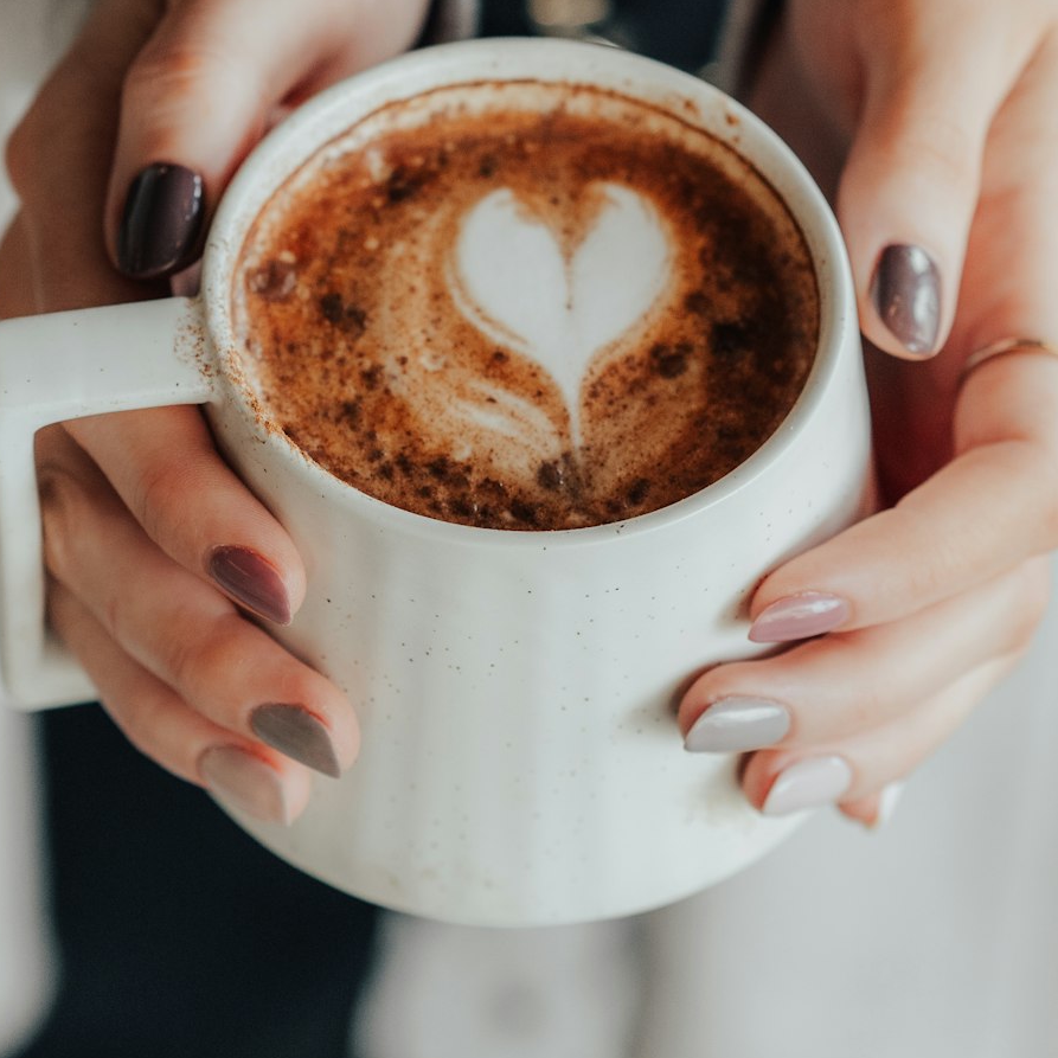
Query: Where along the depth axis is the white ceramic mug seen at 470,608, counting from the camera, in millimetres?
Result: 307 mm
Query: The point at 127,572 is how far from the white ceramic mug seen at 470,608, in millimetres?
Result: 70 mm
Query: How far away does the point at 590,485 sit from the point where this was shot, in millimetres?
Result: 332 mm
